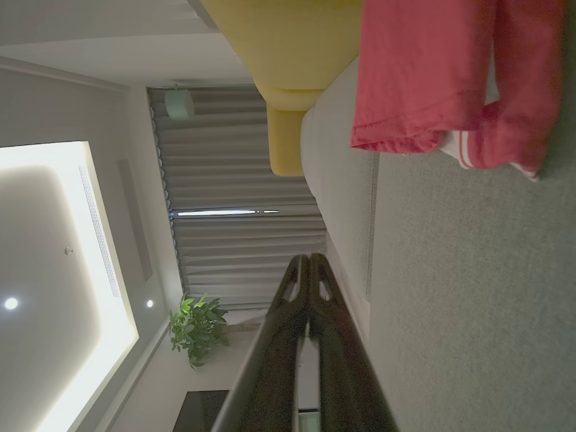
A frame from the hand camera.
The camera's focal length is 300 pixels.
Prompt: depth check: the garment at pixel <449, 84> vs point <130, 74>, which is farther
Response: Point <130, 74>.

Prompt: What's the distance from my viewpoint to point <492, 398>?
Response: 0.15 meters.

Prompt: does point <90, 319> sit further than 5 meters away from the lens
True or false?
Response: False.

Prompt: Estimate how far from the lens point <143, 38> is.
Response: 1.66 meters.

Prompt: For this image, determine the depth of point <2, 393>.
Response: 1.98 meters.

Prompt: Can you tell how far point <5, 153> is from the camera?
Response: 2.21 meters.

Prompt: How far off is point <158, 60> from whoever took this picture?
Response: 2.19 meters.

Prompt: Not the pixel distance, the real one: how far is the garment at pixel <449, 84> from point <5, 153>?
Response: 2.98 meters.

